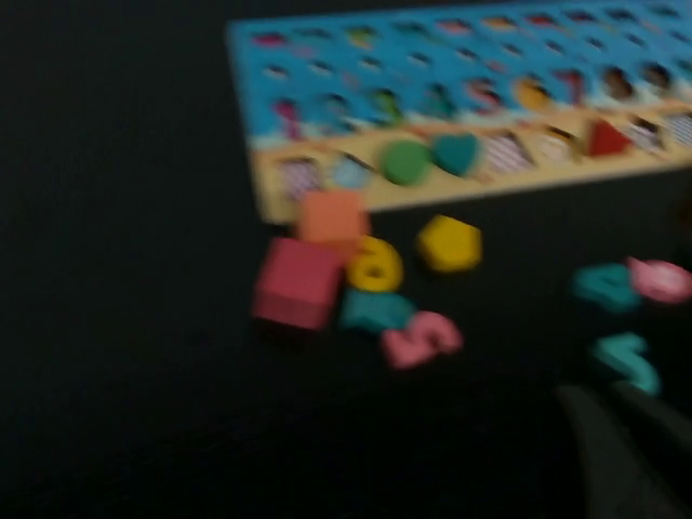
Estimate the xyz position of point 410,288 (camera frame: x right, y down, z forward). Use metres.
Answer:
(0.040, 0.015, 0.428)

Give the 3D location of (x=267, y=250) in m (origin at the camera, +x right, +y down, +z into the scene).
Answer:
(-0.052, -0.010, 0.420)

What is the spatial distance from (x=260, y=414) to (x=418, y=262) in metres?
0.15

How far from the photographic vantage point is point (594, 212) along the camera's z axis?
1.636ft

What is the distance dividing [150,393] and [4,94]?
23.1 centimetres

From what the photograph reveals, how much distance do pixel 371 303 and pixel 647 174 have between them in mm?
273

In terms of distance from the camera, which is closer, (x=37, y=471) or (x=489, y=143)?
(x=37, y=471)

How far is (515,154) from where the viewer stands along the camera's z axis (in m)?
0.51

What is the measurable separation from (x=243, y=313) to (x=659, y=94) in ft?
1.37

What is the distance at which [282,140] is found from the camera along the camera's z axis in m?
0.47

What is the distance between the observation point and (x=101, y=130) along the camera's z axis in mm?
439

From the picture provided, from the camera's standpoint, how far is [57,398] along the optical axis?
34.5cm

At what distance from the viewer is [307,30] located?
20.83 inches

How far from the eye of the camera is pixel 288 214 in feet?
1.43

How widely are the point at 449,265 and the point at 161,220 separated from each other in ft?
0.62

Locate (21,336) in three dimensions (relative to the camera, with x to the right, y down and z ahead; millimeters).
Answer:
(-176, 38, 357)

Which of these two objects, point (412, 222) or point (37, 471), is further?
point (412, 222)

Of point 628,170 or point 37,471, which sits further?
point 628,170

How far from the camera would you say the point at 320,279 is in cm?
39.3

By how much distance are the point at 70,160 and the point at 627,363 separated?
381 millimetres

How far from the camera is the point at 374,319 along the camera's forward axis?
1.335 ft
